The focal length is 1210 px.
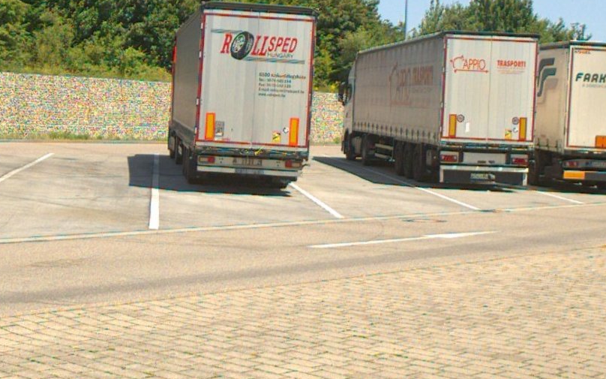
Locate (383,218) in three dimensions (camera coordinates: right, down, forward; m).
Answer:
(1.47, 0.51, 22.68)

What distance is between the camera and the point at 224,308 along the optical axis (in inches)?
375

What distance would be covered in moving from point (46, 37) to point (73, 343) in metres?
47.0

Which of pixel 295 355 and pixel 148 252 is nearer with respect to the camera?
pixel 295 355

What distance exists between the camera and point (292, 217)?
22269 mm

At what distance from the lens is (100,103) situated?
5275 centimetres

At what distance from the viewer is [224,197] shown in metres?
25.8

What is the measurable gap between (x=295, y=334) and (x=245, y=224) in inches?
467

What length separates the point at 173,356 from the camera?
24.6ft

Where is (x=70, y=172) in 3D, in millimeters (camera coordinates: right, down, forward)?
(-5911, -398, 30524)

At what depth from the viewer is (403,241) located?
57.7ft

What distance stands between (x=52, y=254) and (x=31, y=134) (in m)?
36.1

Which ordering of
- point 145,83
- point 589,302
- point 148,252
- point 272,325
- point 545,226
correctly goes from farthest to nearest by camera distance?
point 145,83 → point 545,226 → point 148,252 → point 589,302 → point 272,325

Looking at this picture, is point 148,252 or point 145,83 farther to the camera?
point 145,83

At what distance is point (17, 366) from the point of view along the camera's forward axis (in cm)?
697

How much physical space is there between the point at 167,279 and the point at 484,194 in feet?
65.3

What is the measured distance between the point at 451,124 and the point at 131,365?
85.3 ft

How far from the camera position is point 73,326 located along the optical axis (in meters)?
8.33

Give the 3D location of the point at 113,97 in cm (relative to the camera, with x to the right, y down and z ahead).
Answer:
(-844, -391, 5359)

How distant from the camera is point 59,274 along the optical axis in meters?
12.3

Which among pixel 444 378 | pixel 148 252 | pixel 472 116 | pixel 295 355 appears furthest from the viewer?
pixel 472 116

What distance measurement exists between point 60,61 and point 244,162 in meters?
29.6

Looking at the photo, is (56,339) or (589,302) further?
(589,302)
